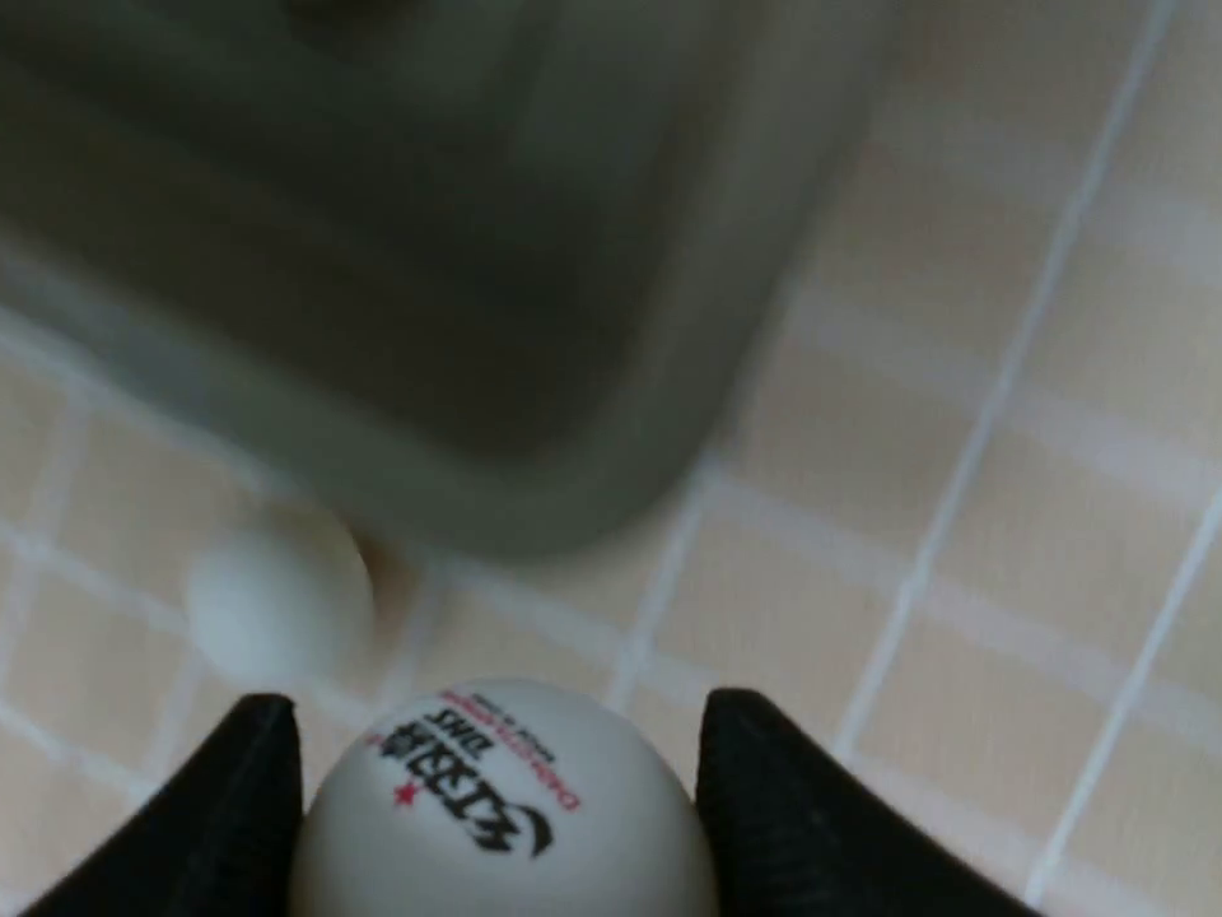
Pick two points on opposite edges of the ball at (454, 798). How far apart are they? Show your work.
Actual size ≈ 3.4 cm
Edge pixels: (316, 798), (688, 798)
Apparent size = 688 - 316 = 372 px
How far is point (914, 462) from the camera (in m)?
0.254
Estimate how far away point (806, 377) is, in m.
0.257
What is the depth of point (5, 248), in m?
0.195
